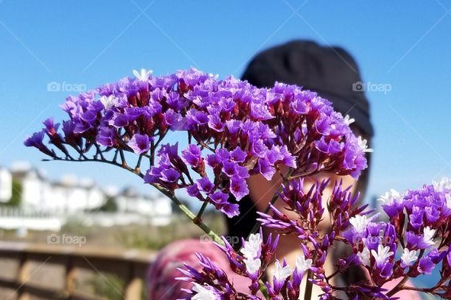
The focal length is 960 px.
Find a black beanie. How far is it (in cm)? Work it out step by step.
Pixel: (315, 76)
Edges: (257, 52), (368, 103)
Size in pixels = sqrt((368 - 257)^2 + (103 - 52)^2) = 122 px
Actual size ≈ 22.1 cm
Depth = focal length * actual size / size in pixels = 960 * 22.1 / 122 = 173.9 cm
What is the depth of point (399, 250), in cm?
89.0
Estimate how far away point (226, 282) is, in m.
0.88
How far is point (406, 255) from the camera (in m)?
0.86
